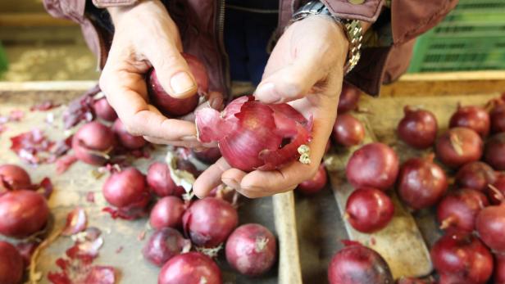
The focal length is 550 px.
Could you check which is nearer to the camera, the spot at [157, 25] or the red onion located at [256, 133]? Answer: The red onion located at [256, 133]
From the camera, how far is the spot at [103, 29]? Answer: Approx. 55.8 cm
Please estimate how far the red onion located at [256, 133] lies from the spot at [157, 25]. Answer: Approx. 14.5 cm
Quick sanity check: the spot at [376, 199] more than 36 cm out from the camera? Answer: Yes
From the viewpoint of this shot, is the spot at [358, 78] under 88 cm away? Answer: Yes
